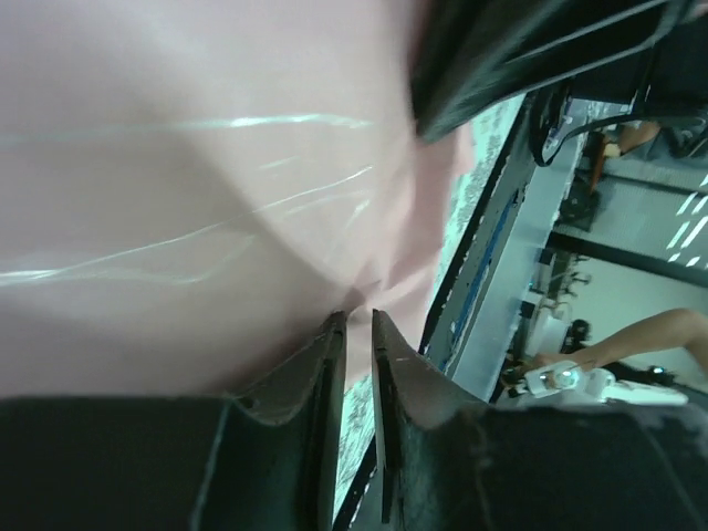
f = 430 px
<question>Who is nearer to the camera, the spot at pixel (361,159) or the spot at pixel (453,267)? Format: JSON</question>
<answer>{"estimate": "spot at pixel (361,159)"}</answer>
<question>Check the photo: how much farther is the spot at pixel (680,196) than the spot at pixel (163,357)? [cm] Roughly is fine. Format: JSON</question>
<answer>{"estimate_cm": 325}</answer>
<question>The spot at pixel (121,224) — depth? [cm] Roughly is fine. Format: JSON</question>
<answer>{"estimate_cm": 8}</answer>
